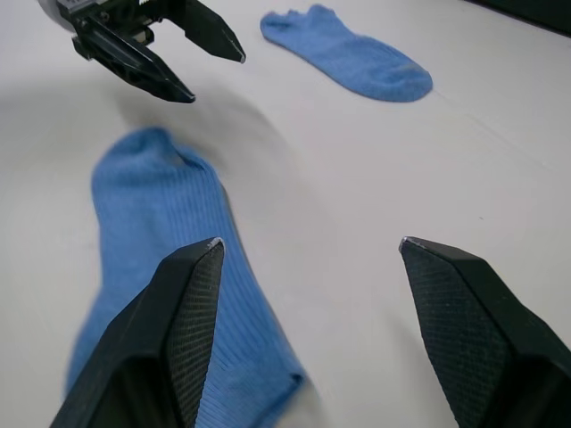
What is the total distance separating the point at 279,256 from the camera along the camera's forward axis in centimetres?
19.1

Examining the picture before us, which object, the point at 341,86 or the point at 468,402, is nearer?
the point at 468,402

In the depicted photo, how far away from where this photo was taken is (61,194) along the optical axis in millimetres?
228

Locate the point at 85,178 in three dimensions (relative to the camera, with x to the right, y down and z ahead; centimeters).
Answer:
(-13.9, -2.4, 23.7)

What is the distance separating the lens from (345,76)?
311 mm

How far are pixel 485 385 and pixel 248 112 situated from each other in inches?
9.99

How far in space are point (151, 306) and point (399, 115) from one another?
0.261 m

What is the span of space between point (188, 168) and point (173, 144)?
0.095 feet

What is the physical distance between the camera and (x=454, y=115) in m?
0.276

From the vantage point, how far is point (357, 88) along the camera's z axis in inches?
11.71

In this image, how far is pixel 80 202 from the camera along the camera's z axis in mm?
223

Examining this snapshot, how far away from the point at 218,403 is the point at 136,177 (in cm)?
15.1

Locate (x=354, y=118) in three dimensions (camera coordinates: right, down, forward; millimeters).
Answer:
(54, -75, 276)

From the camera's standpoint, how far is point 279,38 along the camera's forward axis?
1.212 ft

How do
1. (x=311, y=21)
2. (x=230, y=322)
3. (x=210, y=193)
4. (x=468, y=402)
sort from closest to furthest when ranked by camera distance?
(x=468, y=402) → (x=230, y=322) → (x=210, y=193) → (x=311, y=21)

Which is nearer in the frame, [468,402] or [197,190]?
[468,402]

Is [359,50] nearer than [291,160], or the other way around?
[291,160]

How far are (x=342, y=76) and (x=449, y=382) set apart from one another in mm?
287

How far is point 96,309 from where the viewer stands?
6.68 inches

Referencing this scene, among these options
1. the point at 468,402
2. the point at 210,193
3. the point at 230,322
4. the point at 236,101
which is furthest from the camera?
the point at 236,101

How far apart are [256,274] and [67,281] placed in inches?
4.05

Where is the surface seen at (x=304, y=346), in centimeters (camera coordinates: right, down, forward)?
(0.8, 6.1, 15.8)

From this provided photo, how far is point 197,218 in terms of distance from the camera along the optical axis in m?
0.202
